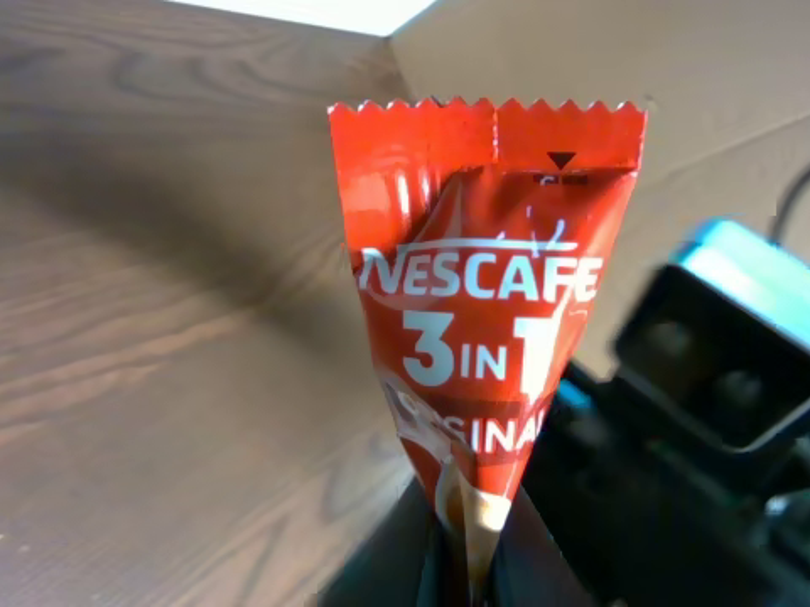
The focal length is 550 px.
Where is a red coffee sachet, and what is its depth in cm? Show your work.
Pixel: (488, 188)
Edges: (486, 102), (486, 572)
Apparent span = 572 - 102 = 470 px
Actual span ≈ 6.3 cm
Depth = focal length × actual span / apparent span = 550 × 6.3 / 470 = 7.4 cm
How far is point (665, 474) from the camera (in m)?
0.150
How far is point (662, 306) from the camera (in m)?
0.127
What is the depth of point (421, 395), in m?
0.074
